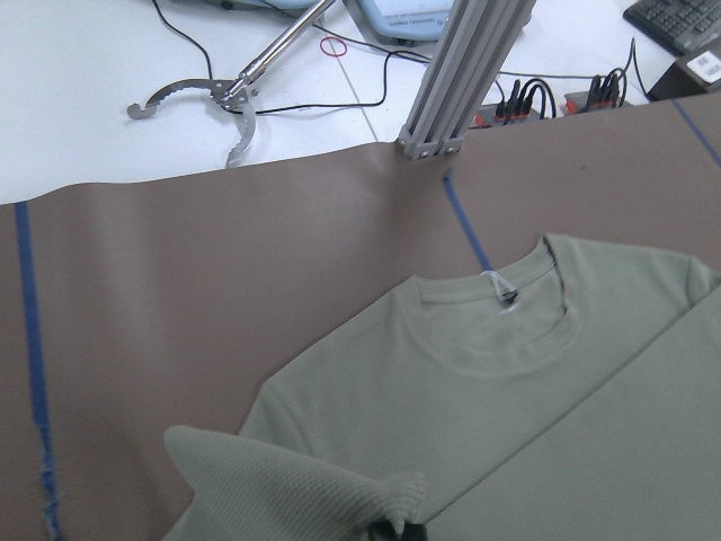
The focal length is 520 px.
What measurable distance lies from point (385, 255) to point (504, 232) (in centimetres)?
13.7

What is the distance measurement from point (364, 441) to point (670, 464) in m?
0.276

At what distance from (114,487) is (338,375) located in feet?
0.593

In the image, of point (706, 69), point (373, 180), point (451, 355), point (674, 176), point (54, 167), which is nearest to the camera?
point (451, 355)

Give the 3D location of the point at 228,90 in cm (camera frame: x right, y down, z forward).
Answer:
(-17.2, -23.7, 68.0)

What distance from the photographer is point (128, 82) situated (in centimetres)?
67.9

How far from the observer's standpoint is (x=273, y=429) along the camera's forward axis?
0.404m

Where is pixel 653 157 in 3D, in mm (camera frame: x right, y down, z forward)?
(372, -148, 664)

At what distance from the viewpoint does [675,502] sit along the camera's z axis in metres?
0.443

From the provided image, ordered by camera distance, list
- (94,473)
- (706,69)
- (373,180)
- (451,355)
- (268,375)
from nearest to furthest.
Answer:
(94,473) → (268,375) → (451,355) → (373,180) → (706,69)

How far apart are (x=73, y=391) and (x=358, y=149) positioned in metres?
0.351

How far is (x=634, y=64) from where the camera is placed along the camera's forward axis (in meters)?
0.940

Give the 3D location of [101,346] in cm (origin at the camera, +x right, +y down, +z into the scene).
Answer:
(-20.2, 5.7, 40.8)

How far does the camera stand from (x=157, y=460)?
379mm

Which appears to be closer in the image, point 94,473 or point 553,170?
point 94,473

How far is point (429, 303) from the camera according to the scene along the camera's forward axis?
0.489 m

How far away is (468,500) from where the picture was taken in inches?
16.07

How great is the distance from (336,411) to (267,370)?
0.065 metres

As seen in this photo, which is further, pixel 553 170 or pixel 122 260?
pixel 553 170

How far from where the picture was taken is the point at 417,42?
843 millimetres

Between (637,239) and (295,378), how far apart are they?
1.364ft

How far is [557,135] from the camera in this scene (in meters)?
0.643

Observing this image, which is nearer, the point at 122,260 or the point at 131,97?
the point at 122,260
